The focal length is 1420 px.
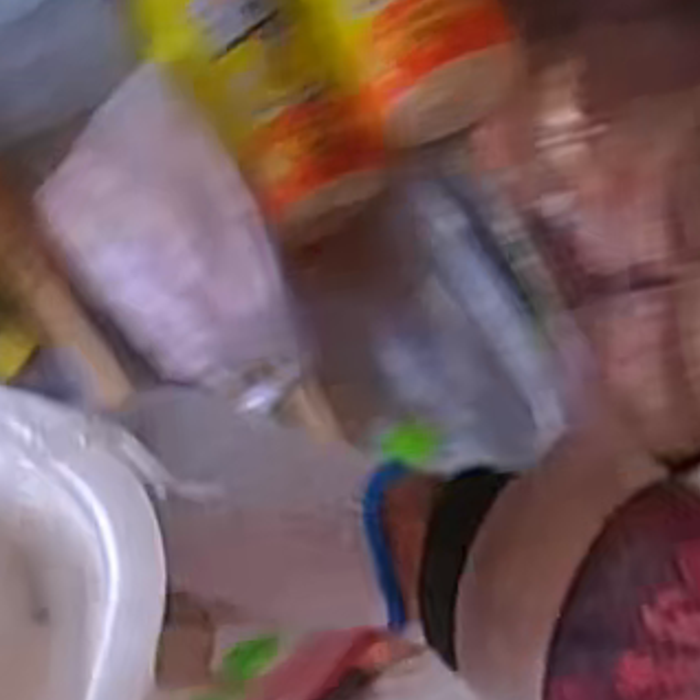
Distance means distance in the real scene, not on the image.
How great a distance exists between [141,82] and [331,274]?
0.155 m

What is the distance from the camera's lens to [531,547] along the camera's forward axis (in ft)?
1.282

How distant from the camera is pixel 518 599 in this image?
39.1cm

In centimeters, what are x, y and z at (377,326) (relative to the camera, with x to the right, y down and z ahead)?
(1.5, -1.3, 81.6)

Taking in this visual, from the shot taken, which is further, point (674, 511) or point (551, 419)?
point (551, 419)

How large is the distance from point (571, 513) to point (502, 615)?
1.32 inches

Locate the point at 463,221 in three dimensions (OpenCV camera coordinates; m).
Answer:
(0.063, -0.072, 0.813)

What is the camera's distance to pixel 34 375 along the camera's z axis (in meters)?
0.743

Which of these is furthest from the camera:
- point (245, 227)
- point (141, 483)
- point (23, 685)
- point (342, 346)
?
point (342, 346)

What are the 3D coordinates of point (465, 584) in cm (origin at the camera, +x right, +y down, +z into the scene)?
(3.2, 6.5, 39.8)

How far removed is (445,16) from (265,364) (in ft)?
0.667

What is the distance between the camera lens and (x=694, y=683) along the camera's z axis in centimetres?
37.0

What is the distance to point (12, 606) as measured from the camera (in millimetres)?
378

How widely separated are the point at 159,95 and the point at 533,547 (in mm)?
415

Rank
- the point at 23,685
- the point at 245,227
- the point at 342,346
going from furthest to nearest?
the point at 342,346
the point at 245,227
the point at 23,685

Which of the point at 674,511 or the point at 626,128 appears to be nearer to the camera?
the point at 674,511

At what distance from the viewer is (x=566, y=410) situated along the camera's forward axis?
793 mm

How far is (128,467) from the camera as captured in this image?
0.311 metres

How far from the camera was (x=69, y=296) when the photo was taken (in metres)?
0.742

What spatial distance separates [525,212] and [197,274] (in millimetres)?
195

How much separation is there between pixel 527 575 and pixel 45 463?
5.71 inches

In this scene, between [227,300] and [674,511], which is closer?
[674,511]

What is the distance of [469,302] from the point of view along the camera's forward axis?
0.810 meters
